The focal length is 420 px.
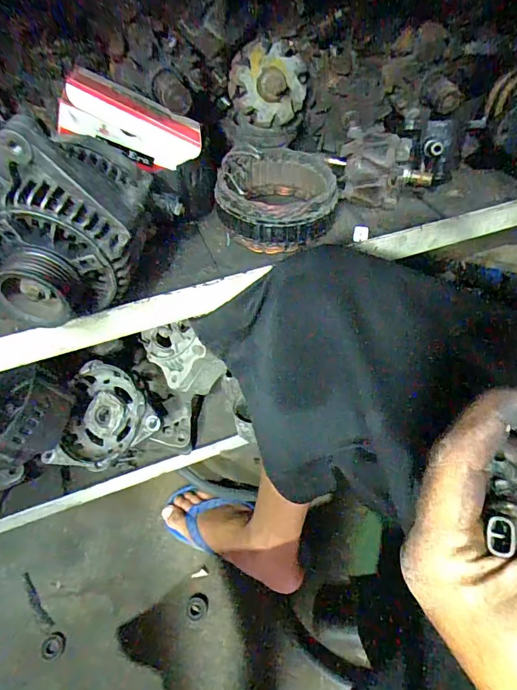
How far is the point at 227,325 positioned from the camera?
0.449 m

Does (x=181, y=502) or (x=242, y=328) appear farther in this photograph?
(x=181, y=502)

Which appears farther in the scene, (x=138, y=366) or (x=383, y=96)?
(x=138, y=366)

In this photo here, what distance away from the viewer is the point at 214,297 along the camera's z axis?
0.423 m

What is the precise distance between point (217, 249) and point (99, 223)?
0.516 ft

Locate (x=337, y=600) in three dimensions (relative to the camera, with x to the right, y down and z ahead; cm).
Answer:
(11.6, 37.3, 62.1)

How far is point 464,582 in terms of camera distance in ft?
0.508

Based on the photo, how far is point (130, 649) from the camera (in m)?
0.616

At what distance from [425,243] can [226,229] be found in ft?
0.740

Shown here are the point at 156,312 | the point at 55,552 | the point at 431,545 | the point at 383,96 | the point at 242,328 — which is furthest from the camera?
the point at 55,552

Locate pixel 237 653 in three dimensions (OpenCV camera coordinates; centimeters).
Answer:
(-3.0, 44.2, 60.9)

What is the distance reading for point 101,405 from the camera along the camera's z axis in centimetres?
59.5

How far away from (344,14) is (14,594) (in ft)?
3.181

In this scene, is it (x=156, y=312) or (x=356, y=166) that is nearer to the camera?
(x=156, y=312)

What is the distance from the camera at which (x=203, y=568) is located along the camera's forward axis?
0.676 meters

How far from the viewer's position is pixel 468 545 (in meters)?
0.161

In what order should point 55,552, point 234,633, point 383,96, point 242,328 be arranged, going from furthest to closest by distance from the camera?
point 55,552 > point 234,633 > point 383,96 > point 242,328

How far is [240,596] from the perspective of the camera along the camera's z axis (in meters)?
0.653

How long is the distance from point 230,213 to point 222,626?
0.586 m

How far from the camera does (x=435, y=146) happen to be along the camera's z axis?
1.515 ft

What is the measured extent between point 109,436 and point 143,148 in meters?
0.374

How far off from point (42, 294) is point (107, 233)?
0.068 m

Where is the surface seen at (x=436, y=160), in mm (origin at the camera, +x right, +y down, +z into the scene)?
(204, -212, 487)
